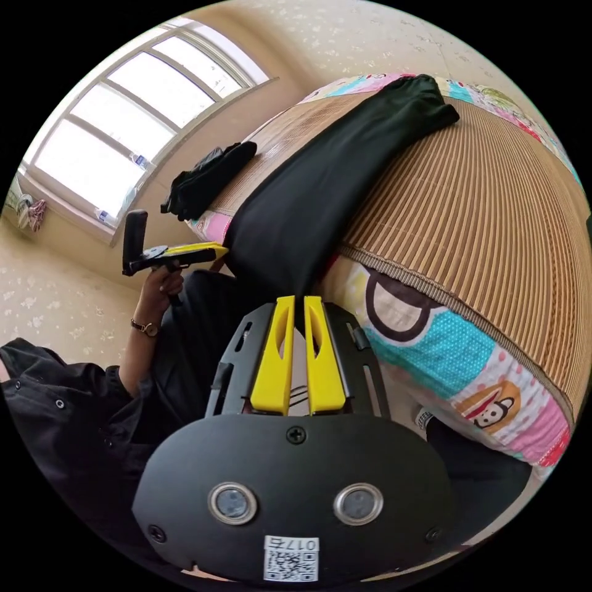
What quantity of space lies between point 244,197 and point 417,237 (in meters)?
0.356

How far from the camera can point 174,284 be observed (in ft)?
0.859

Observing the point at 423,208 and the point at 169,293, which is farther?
the point at 169,293

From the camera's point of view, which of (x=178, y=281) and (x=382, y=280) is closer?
(x=382, y=280)

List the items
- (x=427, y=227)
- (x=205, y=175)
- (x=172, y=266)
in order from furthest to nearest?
(x=205, y=175)
(x=172, y=266)
(x=427, y=227)

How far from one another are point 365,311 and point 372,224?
0.295 ft

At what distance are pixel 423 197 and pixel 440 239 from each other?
0.060 metres

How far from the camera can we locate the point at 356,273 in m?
0.157

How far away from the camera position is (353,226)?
0.555 feet

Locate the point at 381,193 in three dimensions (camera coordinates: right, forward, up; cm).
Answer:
(9.8, 16.4, 12.5)

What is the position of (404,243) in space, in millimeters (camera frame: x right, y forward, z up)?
(100, 137, 54)

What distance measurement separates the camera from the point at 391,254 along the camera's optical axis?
14.1cm

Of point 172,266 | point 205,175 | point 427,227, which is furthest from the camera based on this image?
point 205,175

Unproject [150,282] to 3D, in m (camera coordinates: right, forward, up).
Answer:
(-0.254, 0.237, 0.035)

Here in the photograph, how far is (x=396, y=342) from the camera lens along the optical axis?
132 mm

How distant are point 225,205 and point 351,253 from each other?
373mm

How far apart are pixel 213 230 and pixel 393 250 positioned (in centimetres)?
38.5

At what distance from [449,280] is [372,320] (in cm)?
7.6

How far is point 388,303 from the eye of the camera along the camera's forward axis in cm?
13.6

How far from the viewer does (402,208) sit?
147mm

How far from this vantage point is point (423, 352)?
117 millimetres

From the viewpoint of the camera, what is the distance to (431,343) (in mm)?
112

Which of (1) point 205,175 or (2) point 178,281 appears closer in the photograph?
(2) point 178,281
